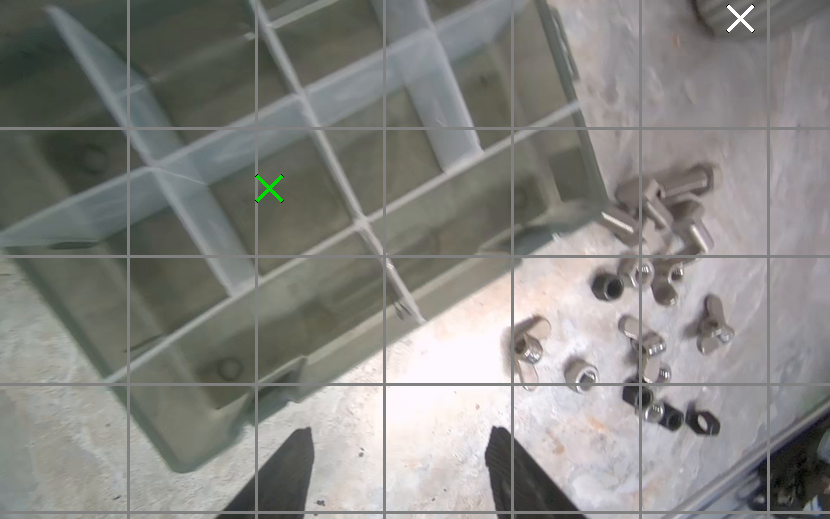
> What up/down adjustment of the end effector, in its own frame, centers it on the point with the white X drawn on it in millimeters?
156 millimeters up
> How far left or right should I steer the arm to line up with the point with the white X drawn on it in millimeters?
280 millimeters right
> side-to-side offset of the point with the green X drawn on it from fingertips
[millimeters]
85 millimeters left
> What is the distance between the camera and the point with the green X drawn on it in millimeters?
approximately 192 millimeters
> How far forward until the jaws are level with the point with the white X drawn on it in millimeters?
approximately 236 millimeters
